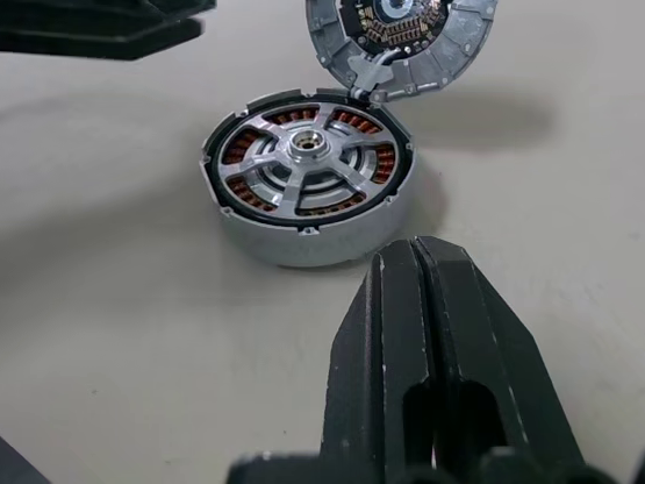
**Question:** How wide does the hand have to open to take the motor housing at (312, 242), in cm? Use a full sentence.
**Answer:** The span of the motor housing at (312, 242) from edge to edge is 8.7 cm.

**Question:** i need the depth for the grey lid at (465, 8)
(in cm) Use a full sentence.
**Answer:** From where the picture was taken, the grey lid at (465, 8) is about 20.5 cm away.

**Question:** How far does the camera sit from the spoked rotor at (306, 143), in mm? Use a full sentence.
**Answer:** The spoked rotor at (306, 143) is at a depth of 202 mm.

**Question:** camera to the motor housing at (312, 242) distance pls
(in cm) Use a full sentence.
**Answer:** Measured from the camera, the motor housing at (312, 242) is 18.0 cm away.

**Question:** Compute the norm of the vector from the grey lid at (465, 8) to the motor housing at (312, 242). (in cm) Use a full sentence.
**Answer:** As the crow flies, the grey lid at (465, 8) to the motor housing at (312, 242) is 12.5 cm.

